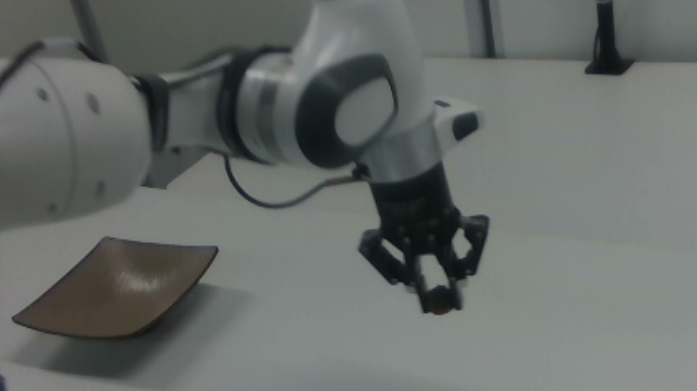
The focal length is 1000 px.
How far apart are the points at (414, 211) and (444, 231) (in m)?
0.05
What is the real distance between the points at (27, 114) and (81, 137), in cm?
3.5
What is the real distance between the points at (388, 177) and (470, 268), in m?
0.15
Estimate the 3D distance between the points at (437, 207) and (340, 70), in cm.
19.4
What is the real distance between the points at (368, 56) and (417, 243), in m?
0.23
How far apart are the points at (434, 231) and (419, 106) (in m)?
0.14
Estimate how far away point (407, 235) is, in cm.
99.1
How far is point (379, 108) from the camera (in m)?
0.84
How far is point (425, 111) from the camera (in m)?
0.91
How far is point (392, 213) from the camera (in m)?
0.95
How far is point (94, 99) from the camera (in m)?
0.64
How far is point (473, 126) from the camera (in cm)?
95.5
